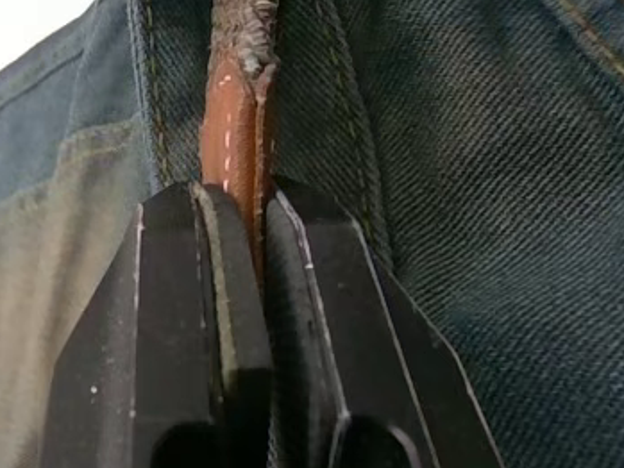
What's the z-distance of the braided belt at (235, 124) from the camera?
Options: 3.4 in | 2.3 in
3.4 in
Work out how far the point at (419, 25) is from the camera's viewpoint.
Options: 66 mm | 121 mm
121 mm
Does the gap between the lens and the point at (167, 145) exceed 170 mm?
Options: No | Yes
No
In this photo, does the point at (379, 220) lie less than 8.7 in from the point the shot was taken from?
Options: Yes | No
Yes
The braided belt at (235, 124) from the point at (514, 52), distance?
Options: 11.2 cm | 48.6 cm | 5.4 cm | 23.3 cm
5.4 cm
